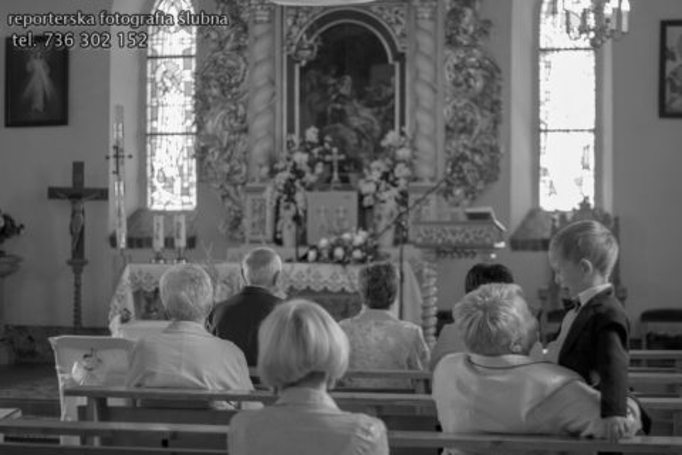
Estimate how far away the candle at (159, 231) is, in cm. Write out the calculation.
Endpoints: (158, 214), (158, 252)
True size ≈ 37.2 cm
Apparent size = 252 - 214 = 38 px
Focal length ≈ 1120 px
Distance = focal length × true size / apparent size = 1120 × 37.2 / 38 = 1096.4 cm
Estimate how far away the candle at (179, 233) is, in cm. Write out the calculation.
Endpoints: (180, 213), (180, 248)
True size ≈ 34.6 cm
Apparent size = 248 - 213 = 35 px
Distance = focal length × true size / apparent size = 1120 × 34.6 / 35 = 1107.2 cm
